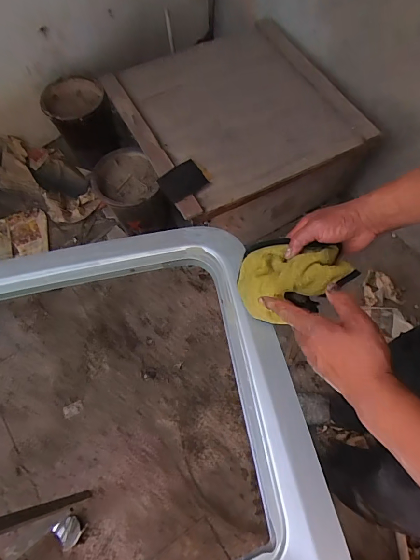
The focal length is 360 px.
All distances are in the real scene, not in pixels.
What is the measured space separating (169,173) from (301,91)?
0.635 metres

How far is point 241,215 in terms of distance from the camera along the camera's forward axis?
4.094ft

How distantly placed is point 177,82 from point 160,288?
0.753 meters

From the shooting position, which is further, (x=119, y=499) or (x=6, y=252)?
(x=6, y=252)

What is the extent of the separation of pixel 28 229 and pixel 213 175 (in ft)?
3.006

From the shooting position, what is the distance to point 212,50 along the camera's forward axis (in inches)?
51.93

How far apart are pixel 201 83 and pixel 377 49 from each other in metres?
0.564

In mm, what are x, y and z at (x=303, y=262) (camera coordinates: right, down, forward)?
(134, -25, 521)

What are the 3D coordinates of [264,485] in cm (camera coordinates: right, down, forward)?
(8.6, 32.6, 57.7)

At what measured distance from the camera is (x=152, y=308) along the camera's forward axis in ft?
4.670

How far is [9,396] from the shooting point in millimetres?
1270

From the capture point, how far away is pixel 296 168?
114.0 centimetres

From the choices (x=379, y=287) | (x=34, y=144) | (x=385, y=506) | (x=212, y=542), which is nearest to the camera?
(x=385, y=506)

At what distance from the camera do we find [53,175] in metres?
1.694

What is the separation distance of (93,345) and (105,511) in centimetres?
53.4

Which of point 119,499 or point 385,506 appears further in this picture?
point 119,499

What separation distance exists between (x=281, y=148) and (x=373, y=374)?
106.9 centimetres

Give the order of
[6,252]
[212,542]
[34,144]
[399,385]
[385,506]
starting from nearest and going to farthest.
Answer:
1. [399,385]
2. [385,506]
3. [212,542]
4. [6,252]
5. [34,144]

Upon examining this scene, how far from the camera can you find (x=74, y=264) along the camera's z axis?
0.733 meters

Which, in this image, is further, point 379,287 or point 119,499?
point 379,287

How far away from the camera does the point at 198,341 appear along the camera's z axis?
1.339 metres

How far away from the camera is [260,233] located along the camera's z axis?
55.15 inches

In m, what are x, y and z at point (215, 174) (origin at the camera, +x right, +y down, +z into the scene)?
(0.017, -0.331, 1.138)
